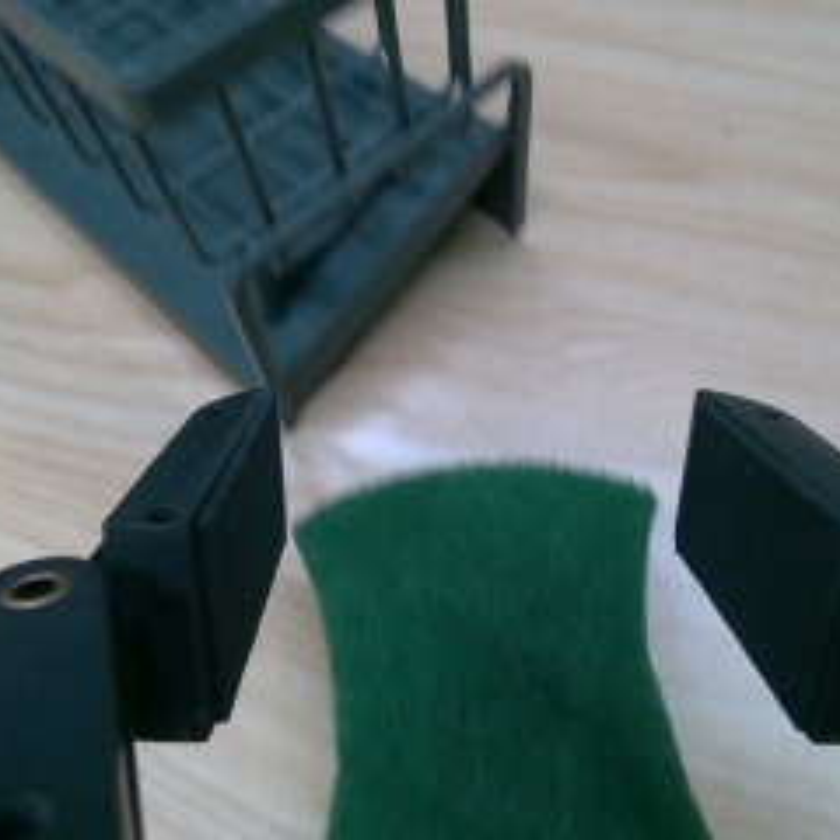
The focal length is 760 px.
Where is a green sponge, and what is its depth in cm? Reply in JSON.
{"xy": [477, 561], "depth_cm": 14.9}
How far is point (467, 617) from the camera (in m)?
0.14
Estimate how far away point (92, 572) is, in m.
0.07
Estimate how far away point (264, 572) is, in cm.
9.6
